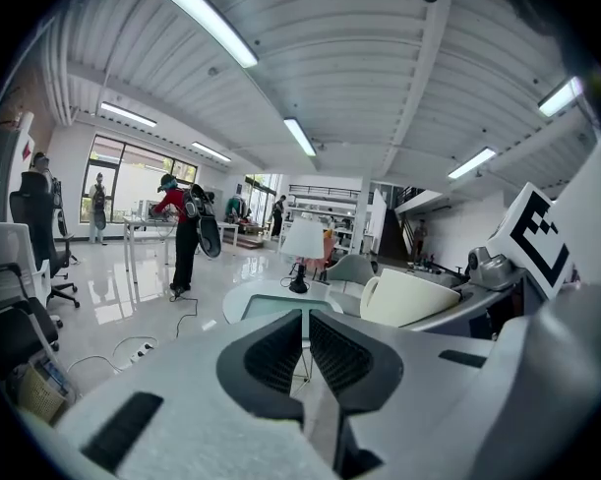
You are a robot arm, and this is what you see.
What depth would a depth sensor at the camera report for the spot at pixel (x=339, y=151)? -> Approx. 10.4 ft.
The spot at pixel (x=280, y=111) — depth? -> Approx. 6.2 ft.
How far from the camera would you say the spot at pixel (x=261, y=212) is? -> Approx. 17.8 ft.
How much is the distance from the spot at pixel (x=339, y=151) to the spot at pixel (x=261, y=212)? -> Approx. 11.4 ft.
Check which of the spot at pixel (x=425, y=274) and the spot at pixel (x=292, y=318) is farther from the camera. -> The spot at pixel (x=425, y=274).
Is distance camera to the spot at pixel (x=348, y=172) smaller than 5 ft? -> Nope.
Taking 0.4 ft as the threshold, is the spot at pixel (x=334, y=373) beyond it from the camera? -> Nope.
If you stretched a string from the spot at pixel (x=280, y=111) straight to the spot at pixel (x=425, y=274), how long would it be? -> Approx. 16.5 ft.
